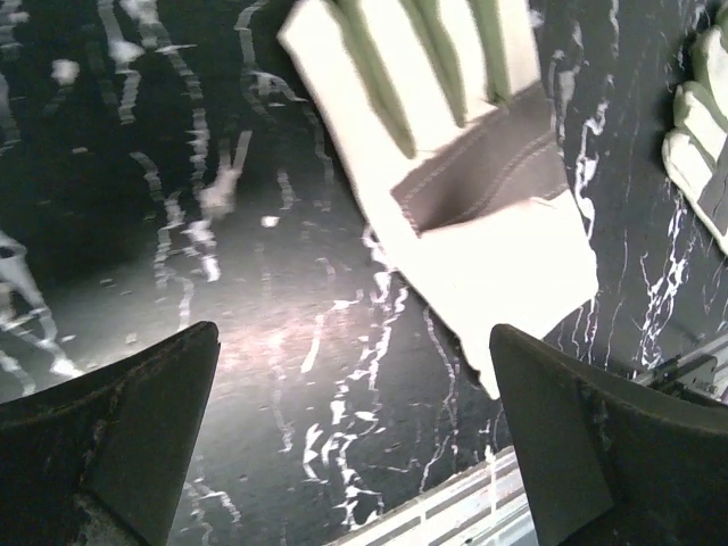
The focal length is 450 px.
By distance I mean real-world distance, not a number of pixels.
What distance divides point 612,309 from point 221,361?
31.9cm

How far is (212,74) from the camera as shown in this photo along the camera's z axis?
17.4 centimetres

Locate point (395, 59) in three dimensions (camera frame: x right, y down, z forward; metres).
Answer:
(0.018, -0.098, 0.201)

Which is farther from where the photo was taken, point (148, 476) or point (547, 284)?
point (547, 284)

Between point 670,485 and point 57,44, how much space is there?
0.658 ft

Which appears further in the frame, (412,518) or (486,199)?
(412,518)

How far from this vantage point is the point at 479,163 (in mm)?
244

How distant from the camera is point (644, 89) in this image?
32.0 centimetres

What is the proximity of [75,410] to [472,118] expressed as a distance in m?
0.22

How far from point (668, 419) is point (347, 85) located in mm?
169

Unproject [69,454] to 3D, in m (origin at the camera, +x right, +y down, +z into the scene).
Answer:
(-0.048, 0.030, 0.074)

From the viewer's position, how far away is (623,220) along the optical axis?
34.5 centimetres

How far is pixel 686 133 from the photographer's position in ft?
1.12

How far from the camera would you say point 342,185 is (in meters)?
0.21

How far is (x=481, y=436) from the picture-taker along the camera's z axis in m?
0.32

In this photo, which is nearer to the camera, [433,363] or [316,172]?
[316,172]

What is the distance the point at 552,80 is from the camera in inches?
10.64
